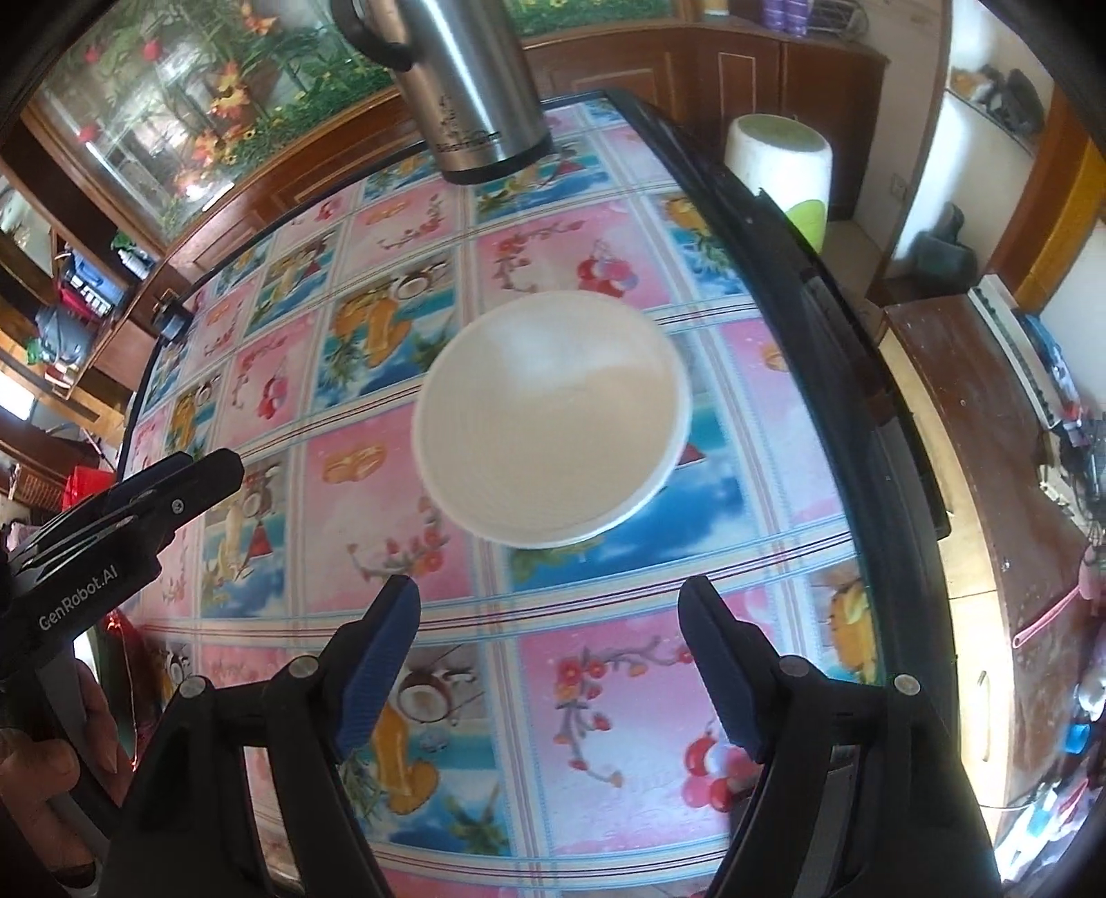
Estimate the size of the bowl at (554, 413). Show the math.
Actual span ≈ 12.7 cm
Edge pixels: (424, 482), (679, 355)
Span in the image = √((679 - 424)² + (482 - 355)²) = 285 px
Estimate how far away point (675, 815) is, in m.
0.144
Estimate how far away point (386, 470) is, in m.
0.249
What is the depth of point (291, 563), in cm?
24.4
